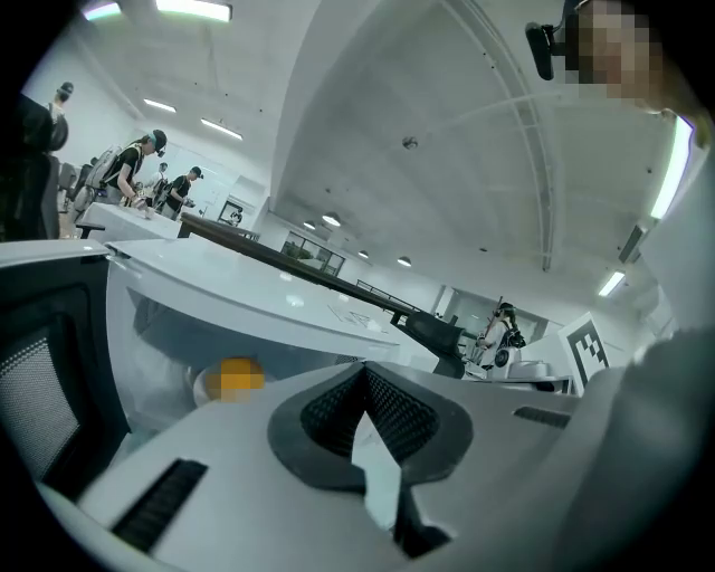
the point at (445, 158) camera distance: 182 cm
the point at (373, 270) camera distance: 617 cm
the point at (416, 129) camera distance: 160 cm
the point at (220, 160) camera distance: 286 cm
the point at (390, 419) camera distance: 8 cm
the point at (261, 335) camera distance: 14 cm
